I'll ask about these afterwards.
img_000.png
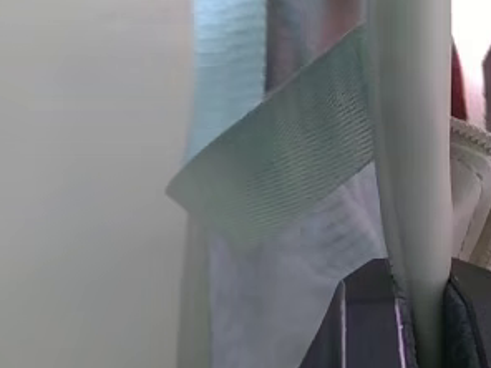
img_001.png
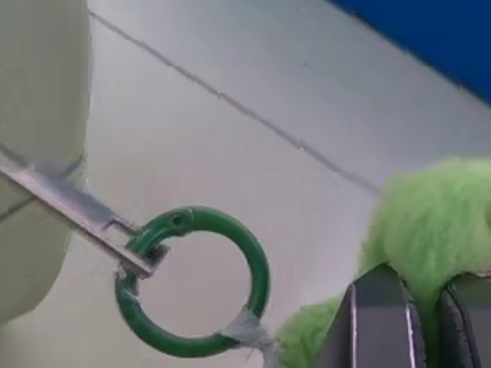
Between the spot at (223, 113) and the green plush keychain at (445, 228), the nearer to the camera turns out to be the green plush keychain at (445, 228).
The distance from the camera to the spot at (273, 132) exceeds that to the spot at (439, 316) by 22.4 cm.
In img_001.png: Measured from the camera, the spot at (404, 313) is 7.4 cm away.
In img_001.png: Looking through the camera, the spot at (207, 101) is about 30.8 cm away.
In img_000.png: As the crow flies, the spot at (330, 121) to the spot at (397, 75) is 3.4 cm.
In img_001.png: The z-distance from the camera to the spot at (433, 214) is 8.8 cm.
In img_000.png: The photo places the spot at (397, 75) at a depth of 8.6 cm.
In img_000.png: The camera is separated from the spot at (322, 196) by 13.1 cm.
